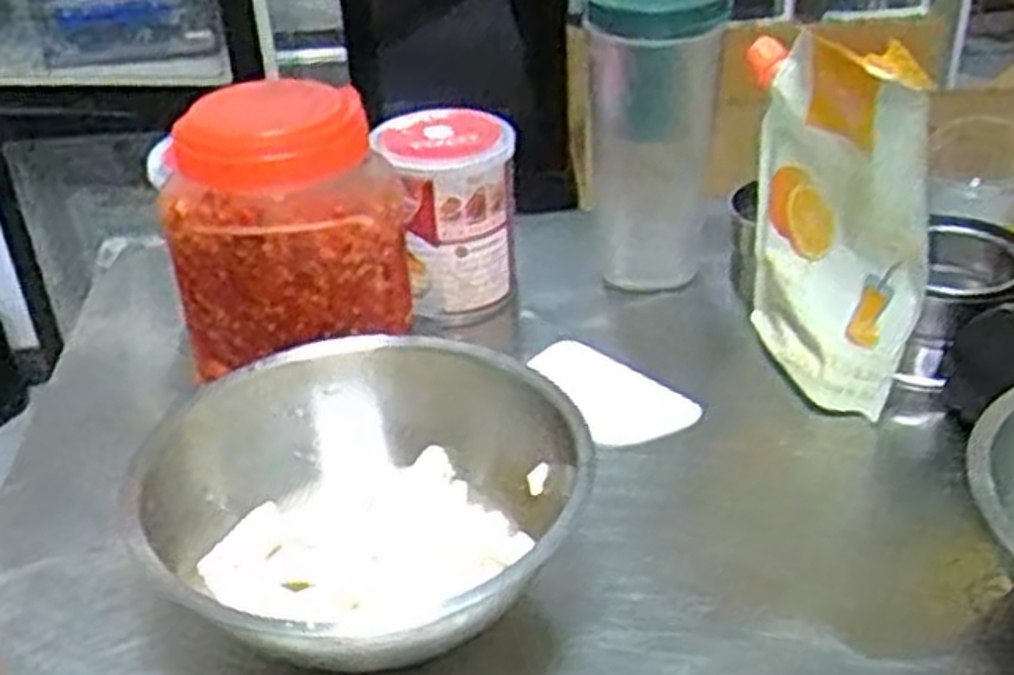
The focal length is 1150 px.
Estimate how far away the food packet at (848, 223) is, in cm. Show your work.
Edges: (838, 43), (838, 413)
Actual size ≈ 19.1 cm
Apparent size = 413 − 43 = 370 px
Depth = focal length × actual size / apparent size = 1150 × 19.1 / 370 = 59.4 cm
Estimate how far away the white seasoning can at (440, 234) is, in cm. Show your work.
Edges: (422, 109), (476, 324)
Actual size ≈ 13.6 cm
Apparent size = √((476 − 422)² + (324 − 109)²) = 222 px
Depth = focal length × actual size / apparent size = 1150 × 13.6 / 222 = 70.5 cm
